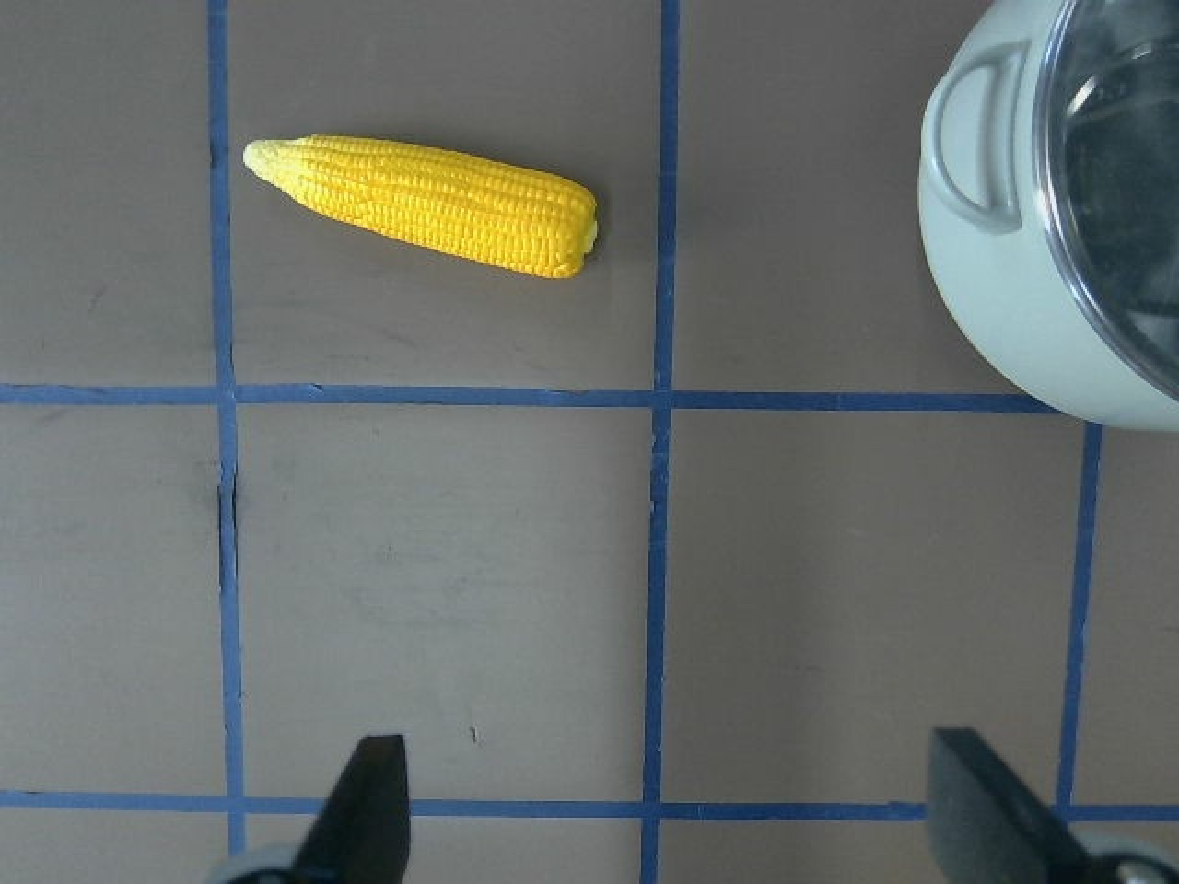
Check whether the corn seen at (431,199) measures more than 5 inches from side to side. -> No.
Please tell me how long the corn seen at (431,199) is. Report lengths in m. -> It measures roughly 0.184 metres.
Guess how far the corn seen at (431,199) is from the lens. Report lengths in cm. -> Depth: 41.3 centimetres.
